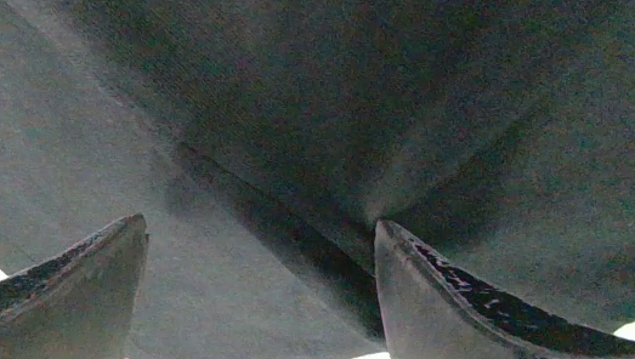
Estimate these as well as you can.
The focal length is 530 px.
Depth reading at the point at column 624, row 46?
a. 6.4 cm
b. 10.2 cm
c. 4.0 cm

b. 10.2 cm

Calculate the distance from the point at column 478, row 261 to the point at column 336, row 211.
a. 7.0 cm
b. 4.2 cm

b. 4.2 cm

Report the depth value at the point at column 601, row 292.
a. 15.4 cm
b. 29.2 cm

a. 15.4 cm

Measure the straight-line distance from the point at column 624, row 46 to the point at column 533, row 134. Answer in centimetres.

2.5 cm

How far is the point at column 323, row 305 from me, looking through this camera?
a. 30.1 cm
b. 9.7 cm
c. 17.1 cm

c. 17.1 cm

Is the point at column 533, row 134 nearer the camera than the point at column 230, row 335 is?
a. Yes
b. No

a. Yes

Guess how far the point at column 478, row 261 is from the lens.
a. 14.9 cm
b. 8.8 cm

a. 14.9 cm

